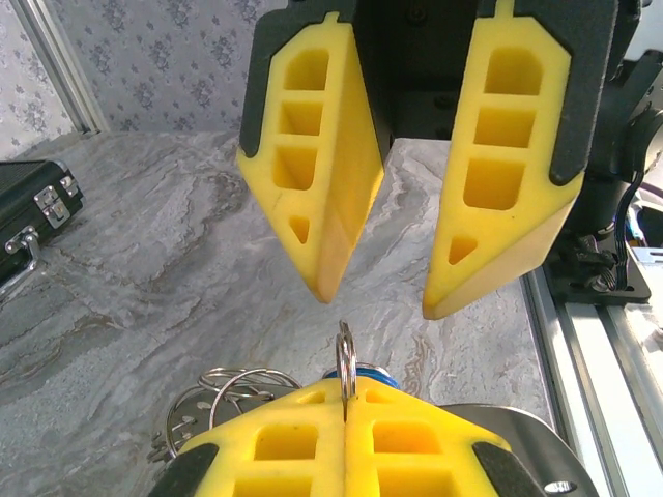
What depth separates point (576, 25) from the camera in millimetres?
78

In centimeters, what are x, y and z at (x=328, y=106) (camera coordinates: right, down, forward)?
(-0.2, -3.3, 9.3)

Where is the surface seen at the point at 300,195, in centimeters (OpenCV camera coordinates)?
(-0.8, -1.2, 9.3)

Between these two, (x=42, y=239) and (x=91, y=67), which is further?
(x=91, y=67)

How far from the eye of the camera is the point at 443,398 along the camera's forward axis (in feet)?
0.863

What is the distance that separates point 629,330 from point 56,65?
894mm

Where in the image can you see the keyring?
[344,357]

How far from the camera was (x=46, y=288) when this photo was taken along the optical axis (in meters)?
0.383

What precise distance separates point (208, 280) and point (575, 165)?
0.341m

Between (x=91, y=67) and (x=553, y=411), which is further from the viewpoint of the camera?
(x=91, y=67)

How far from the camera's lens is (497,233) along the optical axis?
79 millimetres

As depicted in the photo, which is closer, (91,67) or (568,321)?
(568,321)

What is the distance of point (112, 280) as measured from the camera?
15.11 inches

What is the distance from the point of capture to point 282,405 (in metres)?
0.077

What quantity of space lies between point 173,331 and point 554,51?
32.1cm

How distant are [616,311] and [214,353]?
307 millimetres

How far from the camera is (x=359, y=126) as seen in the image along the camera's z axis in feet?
0.358

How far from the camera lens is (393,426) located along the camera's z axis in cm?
7.1
